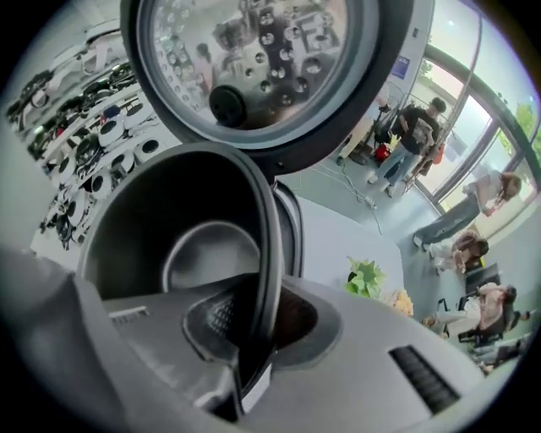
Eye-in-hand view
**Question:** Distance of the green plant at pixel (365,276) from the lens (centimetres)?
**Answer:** 20.8 cm.

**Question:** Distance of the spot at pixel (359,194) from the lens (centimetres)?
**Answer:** 149.6 cm.

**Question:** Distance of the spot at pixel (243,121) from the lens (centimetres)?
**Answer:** 12.0 cm.

